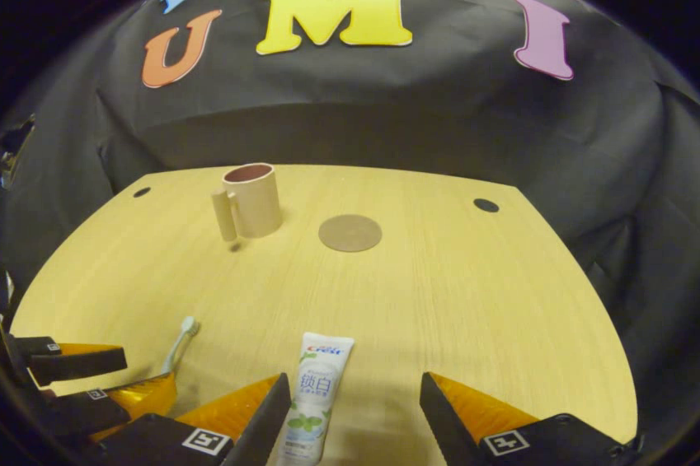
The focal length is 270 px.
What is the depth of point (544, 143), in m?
0.464
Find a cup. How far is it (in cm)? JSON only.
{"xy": [246, 206], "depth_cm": 33.5}
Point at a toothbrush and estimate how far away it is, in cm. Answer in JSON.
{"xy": [191, 325], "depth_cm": 23.6}
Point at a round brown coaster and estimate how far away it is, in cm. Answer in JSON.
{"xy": [349, 233], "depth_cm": 38.4}
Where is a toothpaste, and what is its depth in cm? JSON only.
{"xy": [323, 350], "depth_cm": 22.6}
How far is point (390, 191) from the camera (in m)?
0.499
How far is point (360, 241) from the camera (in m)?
0.370
